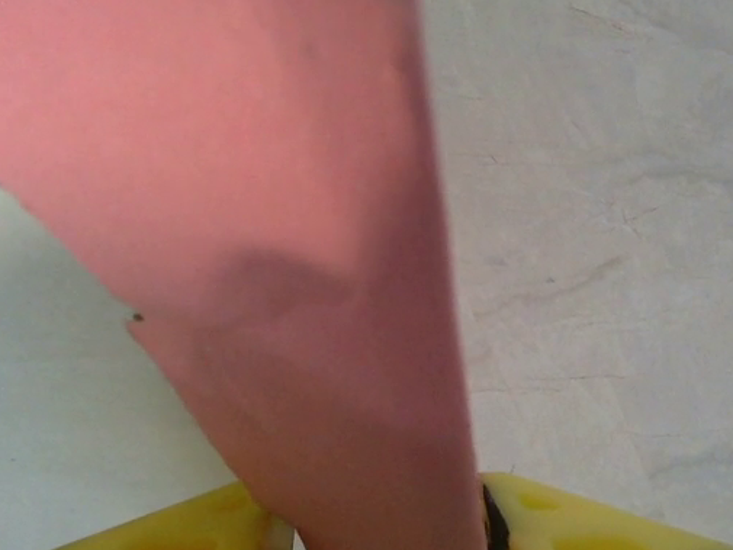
**In terms of distance from the camera, by what margin does the spot at x=616, y=341 exceed the spot at x=160, y=546?**
264 mm.

**The spot at x=18, y=540 to the spot at x=250, y=495, how far?**
311 mm.

**closest to cam between the spot at x=440, y=121 and the spot at x=521, y=524?**
The spot at x=521, y=524.

